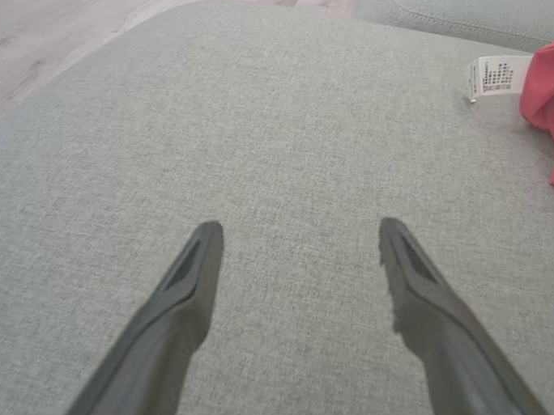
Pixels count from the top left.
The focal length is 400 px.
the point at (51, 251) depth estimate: 18 cm
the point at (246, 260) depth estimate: 18 cm
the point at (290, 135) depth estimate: 24 cm
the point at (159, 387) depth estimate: 7 cm
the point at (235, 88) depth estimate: 28 cm
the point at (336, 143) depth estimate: 24 cm
